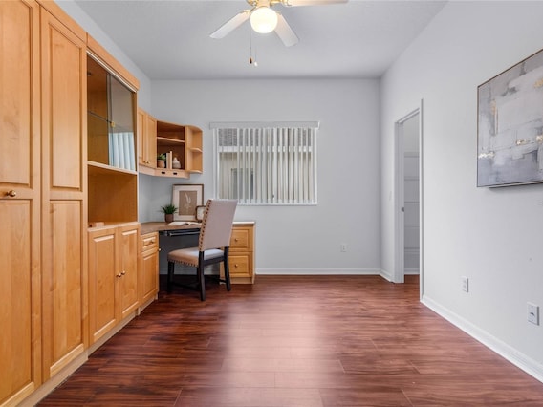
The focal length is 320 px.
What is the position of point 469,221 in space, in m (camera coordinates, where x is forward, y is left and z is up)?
(2.47, -1.53, -0.14)

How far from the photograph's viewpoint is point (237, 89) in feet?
14.5

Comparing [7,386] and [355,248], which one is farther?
[355,248]

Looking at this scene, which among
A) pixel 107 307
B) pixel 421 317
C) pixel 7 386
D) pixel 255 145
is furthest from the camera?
pixel 255 145

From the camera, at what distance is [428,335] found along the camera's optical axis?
95.2 inches

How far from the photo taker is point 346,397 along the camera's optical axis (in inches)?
65.2

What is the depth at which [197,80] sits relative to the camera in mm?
4422

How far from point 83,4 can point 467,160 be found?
3424mm

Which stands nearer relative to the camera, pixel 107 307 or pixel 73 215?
pixel 73 215

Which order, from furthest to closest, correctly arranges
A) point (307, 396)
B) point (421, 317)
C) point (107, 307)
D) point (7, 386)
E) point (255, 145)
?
point (255, 145) → point (421, 317) → point (107, 307) → point (307, 396) → point (7, 386)

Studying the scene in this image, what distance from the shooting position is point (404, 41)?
3.40 meters

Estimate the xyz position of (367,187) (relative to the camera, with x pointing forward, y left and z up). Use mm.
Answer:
(4483, -1347, 222)

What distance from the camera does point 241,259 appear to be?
3932mm

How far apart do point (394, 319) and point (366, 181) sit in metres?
2.19

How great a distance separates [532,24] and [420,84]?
1.39 meters

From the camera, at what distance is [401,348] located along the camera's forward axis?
2.21 m

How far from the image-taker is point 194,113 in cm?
443

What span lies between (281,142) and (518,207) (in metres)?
2.95

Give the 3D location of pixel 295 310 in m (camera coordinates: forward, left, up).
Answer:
(2.98, -0.23, -1.00)

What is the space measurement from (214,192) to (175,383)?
2922mm

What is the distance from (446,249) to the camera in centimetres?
281

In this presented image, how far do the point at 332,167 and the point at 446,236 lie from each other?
197cm

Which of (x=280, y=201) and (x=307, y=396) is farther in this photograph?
(x=280, y=201)
